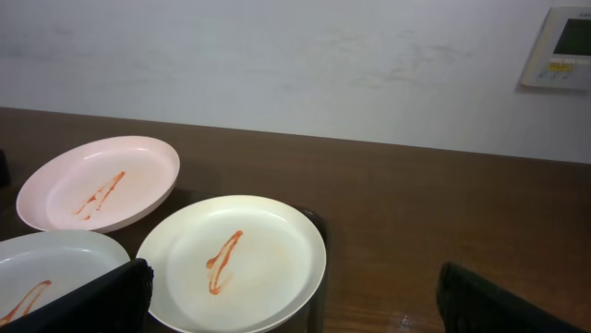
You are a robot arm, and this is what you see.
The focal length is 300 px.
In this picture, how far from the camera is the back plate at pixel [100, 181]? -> ~16.0 inches.
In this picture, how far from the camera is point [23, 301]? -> ~10.4 inches.
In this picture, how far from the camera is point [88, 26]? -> ~22.9 inches.
